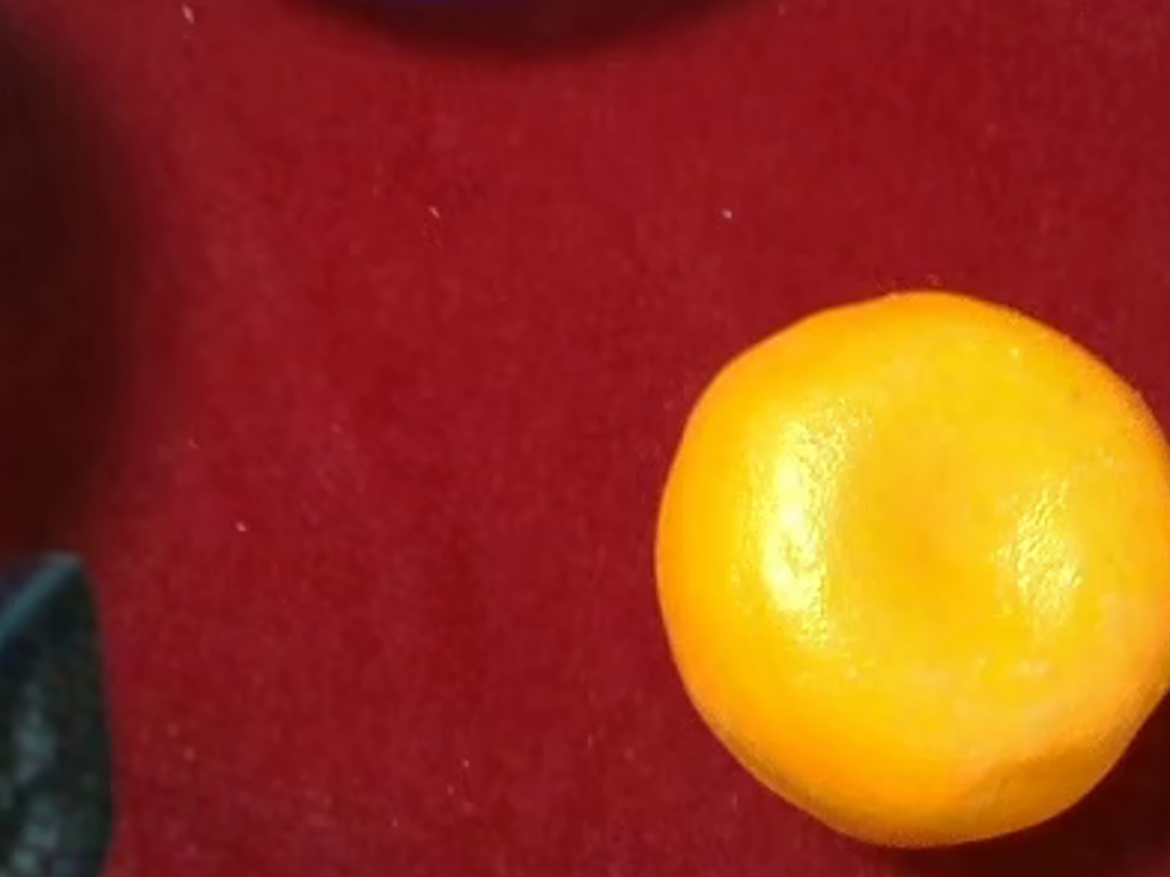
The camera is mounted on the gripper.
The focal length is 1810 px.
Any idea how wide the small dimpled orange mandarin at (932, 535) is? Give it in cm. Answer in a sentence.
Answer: For the small dimpled orange mandarin at (932, 535), the width is 7.0 cm.
